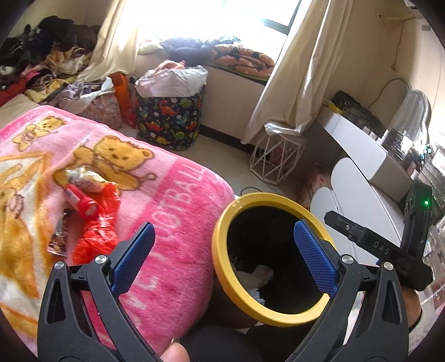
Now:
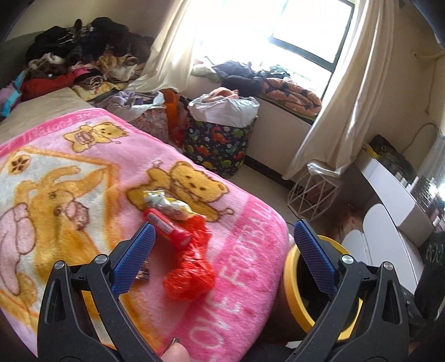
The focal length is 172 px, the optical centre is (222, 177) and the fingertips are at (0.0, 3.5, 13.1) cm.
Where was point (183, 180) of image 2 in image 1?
[106, 152]
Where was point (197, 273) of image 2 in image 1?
[94, 241]
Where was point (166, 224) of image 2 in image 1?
[77, 196]
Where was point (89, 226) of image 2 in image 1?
[23, 213]
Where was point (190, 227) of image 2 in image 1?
[101, 197]
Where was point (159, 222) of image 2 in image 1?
[72, 195]
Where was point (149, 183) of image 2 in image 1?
[74, 162]
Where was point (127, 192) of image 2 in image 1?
[54, 175]
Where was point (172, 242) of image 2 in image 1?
[79, 212]
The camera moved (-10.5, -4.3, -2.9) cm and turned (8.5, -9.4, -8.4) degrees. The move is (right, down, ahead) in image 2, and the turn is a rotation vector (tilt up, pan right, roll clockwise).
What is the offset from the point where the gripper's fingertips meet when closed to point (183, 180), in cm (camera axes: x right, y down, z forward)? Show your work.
Match in image 1: (106, 152)
Lens distortion: too large to triangulate
Estimated depth ≈ 38.4 cm
Right of the camera = (x − centre x) × depth ÷ focal length = (183 − 222) × 38.4 ÷ 172 = -8.7 cm
Down from the camera = (y − centre y) × depth ÷ focal length = (180 − 177) × 38.4 ÷ 172 = 0.7 cm
Offset = (right, down, depth) − fingertips = (-8.7, 0.7, 38.4) − (0.0, 3.5, 13.1) = (-8.7, -2.8, 25.3) cm
Between the fingers? no
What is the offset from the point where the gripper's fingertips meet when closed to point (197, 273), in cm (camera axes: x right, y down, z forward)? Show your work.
Match in image 1: (94, 241)
Lens distortion: too large to triangulate
Estimated depth ≈ 19.1 cm
Right of the camera ≈ -3.1 cm
Down from the camera ≈ 12.1 cm
Offset = (right, down, depth) − fingertips = (-3.1, 12.1, 19.1) − (0.0, 3.5, 13.1) = (-3.1, 8.6, 6.0) cm
Between the fingers? no
